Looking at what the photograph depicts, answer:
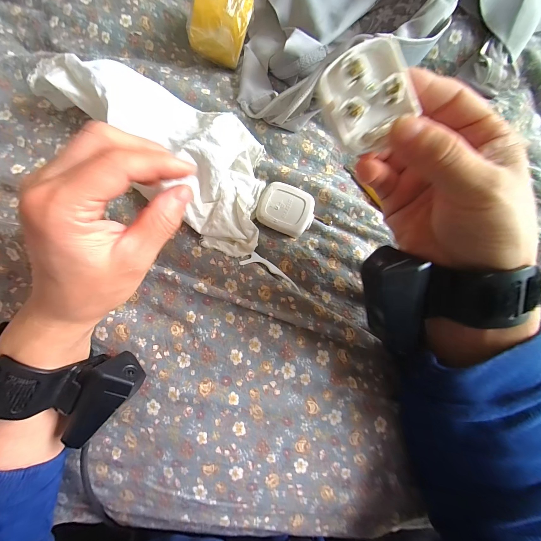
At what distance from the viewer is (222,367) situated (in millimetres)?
213

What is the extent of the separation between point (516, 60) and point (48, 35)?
48.5cm

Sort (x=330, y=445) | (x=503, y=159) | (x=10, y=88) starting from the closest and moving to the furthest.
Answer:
(x=503, y=159)
(x=330, y=445)
(x=10, y=88)

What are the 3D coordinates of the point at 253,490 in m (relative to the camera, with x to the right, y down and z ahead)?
(-0.015, 0.189, 0.215)

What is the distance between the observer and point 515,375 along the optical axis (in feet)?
0.519

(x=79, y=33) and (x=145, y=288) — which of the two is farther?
(x=79, y=33)

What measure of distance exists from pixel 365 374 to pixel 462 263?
0.423 feet

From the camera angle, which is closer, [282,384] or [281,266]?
[282,384]

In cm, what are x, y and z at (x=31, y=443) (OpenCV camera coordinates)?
(-17.6, 12.8, 18.5)

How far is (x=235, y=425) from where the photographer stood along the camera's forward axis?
21.2 centimetres

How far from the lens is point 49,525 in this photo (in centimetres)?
21.8

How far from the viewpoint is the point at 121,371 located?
18.9cm

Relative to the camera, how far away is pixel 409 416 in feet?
0.673

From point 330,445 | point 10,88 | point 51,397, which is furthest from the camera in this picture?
point 10,88

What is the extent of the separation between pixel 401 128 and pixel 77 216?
0.560 ft

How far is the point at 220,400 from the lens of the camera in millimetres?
210

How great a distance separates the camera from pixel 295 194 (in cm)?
24.0

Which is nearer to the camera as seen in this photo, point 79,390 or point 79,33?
point 79,390

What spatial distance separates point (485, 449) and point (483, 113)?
0.706ft

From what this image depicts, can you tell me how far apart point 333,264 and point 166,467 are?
0.228 meters

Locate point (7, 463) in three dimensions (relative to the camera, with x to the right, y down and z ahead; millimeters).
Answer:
(-184, 135, 176)

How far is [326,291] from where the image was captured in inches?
9.22

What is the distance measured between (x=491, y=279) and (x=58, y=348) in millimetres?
269
